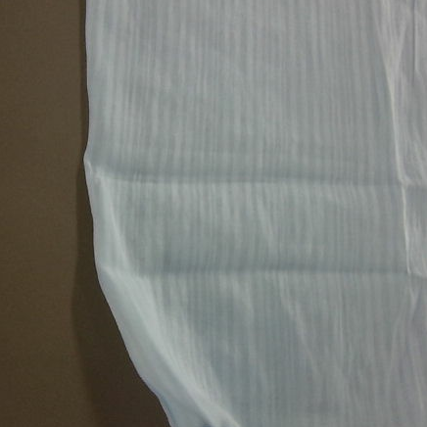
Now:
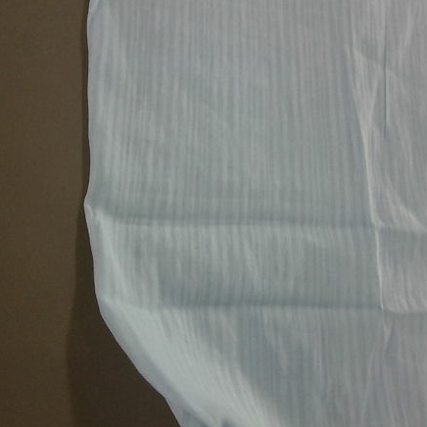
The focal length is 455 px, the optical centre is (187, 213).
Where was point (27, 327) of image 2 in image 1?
[23, 293]
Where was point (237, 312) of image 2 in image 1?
[251, 277]
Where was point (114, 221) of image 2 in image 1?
[115, 179]
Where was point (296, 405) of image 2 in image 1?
[315, 377]
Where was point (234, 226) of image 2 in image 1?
[247, 184]
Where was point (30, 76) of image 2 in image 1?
[21, 18]
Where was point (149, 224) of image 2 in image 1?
[154, 182]
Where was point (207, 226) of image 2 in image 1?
[217, 184]
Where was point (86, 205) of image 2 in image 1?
[86, 161]
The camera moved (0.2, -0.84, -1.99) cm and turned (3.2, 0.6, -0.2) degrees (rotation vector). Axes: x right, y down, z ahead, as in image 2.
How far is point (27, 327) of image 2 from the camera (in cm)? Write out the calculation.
Same point in image 1: (23, 293)
Lens distortion: small
Without the rotation = (23, 293) rotated by (-3.2, -0.6, 0.2) degrees = (15, 319)
Shift in x = 15 - 27 = -12 px
Pixels from centre = 15 - 187 = -172 px
Depth = (focal length × move right - pixels from centre × move ahead) / shift = (455 × 0.2 - (-172) × (-1.99)) / (-12) = (91 - 342.28) / (-12) = -251.28 / (-12) = 20.9 cm
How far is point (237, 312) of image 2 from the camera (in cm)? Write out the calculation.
Same point in image 1: (251, 277)
Lens distortion: small
Without the rotation = (251, 277) rotated by (-3.2, -0.6, 0.2) degrees = (246, 303)
Shift in x = 246 - 237 = 9 px, too small to triangulate
Estimated depth ≈ 21.9 cm
